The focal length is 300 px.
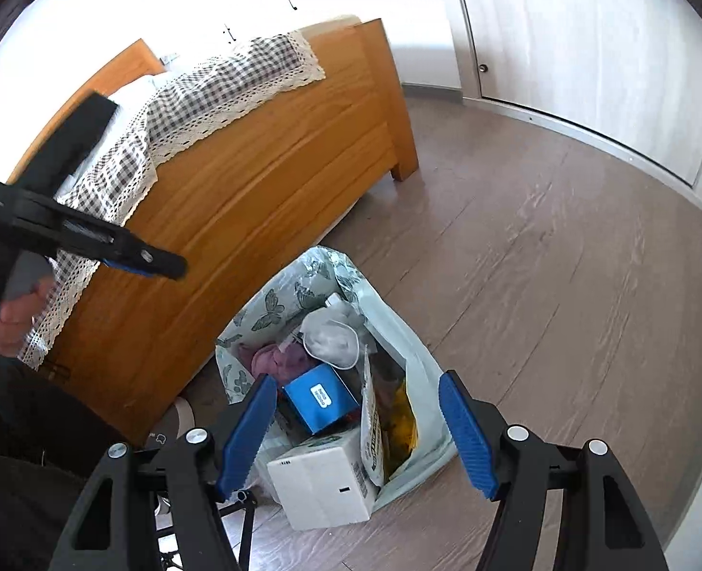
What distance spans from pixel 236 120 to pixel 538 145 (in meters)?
0.79

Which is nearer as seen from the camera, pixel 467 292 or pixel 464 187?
pixel 467 292

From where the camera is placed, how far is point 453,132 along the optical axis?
81.0 cm

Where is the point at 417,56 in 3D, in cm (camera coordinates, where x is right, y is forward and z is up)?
(24.1, 85.2, 87.0)

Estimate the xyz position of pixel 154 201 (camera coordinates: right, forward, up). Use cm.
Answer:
(-28.4, 34.8, 12.5)

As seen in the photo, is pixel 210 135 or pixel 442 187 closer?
pixel 210 135

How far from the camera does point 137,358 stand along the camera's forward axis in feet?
1.41

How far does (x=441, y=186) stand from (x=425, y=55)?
2.044ft

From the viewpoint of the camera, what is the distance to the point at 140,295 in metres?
0.39

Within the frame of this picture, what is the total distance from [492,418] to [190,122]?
464 millimetres

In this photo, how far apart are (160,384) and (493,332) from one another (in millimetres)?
654

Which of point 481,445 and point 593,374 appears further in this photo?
point 593,374

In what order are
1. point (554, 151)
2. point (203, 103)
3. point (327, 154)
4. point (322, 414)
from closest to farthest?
point (322, 414), point (203, 103), point (327, 154), point (554, 151)

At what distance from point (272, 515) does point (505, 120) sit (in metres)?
1.23

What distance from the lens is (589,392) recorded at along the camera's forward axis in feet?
1.11

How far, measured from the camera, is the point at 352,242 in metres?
0.68

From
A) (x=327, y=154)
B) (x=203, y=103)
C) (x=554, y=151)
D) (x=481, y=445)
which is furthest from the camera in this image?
(x=554, y=151)

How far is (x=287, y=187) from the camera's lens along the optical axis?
0.51m

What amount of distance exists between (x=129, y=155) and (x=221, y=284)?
291 mm

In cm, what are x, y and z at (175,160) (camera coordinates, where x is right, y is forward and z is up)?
(-25.1, 34.0, 18.1)

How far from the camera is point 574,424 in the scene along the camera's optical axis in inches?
12.82

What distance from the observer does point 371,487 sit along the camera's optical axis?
229 mm

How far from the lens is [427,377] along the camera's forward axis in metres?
0.24
